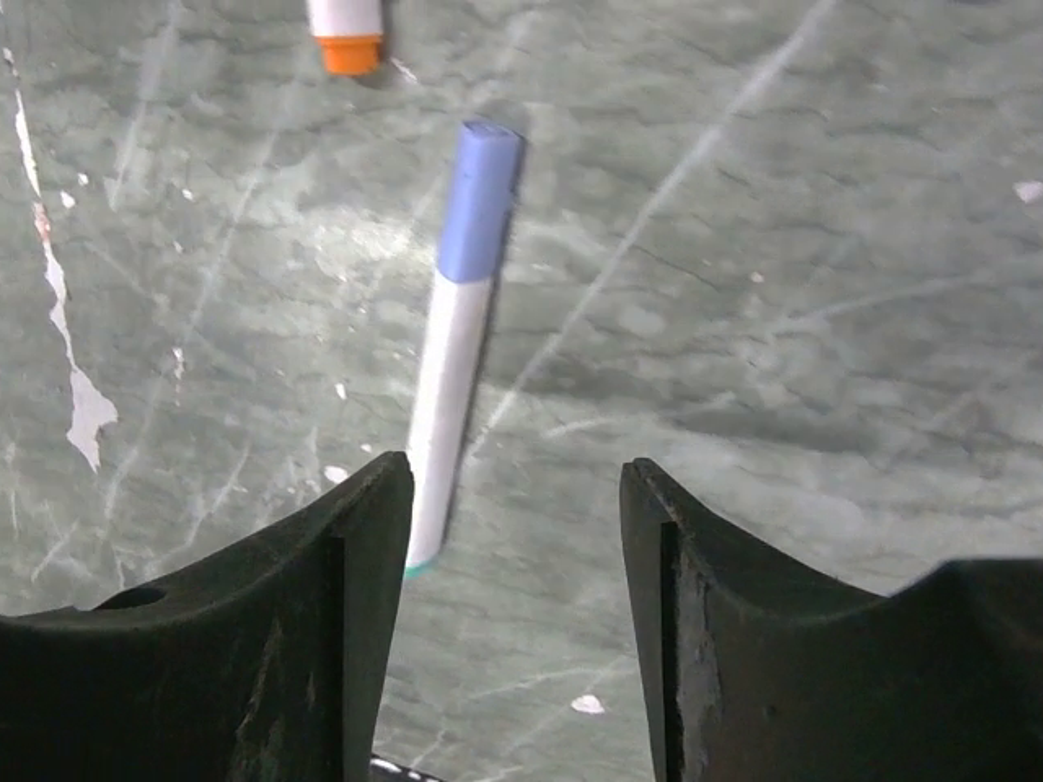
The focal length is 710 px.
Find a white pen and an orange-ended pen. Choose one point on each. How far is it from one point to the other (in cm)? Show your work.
White pen: pixel (450, 367), depth: about 16.7 cm
Orange-ended pen: pixel (347, 39), depth: about 12.9 cm
Offset across the image: about 6.1 cm
Depth offset = 16.7 - 12.9 = 3.8 cm
Distance = sqrt(offset across the image^2 + depth offset^2) = sqrt(6.1^2 + 3.8^2) = 7.2 cm
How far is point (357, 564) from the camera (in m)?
0.11
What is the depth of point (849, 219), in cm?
13.2
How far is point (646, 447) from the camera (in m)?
0.17
